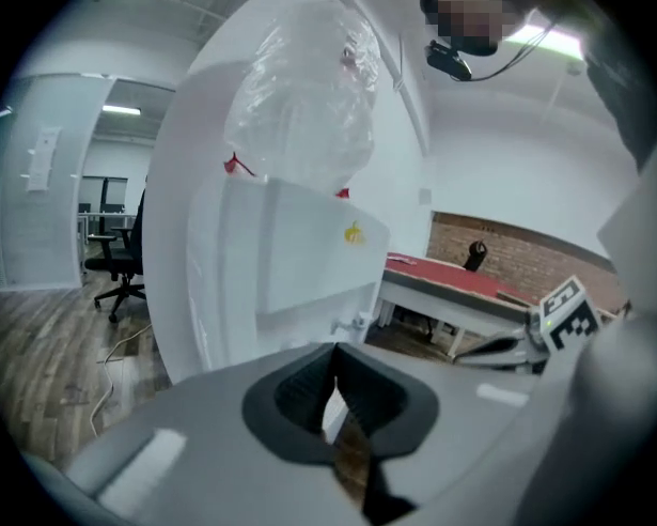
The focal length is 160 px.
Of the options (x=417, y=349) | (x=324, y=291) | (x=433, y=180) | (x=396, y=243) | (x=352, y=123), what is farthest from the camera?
(x=433, y=180)

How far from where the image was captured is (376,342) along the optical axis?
1.192 m

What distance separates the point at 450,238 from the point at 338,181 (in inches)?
92.80

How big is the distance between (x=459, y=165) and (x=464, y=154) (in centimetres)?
17.6

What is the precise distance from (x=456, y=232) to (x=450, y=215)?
249 mm

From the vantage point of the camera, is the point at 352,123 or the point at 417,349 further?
the point at 417,349

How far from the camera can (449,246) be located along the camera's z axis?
1.917 meters

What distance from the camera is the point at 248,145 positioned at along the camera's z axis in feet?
0.568

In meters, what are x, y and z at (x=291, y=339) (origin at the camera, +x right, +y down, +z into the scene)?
(-0.046, 0.094, 0.184)

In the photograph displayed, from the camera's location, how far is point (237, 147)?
17.7 centimetres

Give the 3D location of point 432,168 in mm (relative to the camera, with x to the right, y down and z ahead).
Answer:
(1414, -1295, 1794)

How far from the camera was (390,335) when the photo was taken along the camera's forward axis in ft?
4.334

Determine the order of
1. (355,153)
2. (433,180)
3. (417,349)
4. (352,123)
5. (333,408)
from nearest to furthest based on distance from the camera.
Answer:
1. (352,123)
2. (355,153)
3. (333,408)
4. (417,349)
5. (433,180)

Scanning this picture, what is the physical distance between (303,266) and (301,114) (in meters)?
0.190

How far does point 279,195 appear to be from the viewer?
10.2 cm

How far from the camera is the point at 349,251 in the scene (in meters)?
0.184

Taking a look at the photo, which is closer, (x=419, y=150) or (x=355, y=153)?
(x=355, y=153)

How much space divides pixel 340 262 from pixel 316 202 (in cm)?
7.2

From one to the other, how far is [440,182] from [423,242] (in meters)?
0.854

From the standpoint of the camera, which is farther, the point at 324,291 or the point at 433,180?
the point at 433,180

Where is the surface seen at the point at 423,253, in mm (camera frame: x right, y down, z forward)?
(1352, -130, 2100)

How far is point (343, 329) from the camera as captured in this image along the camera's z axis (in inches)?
11.45

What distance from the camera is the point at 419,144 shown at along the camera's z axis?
1497 millimetres
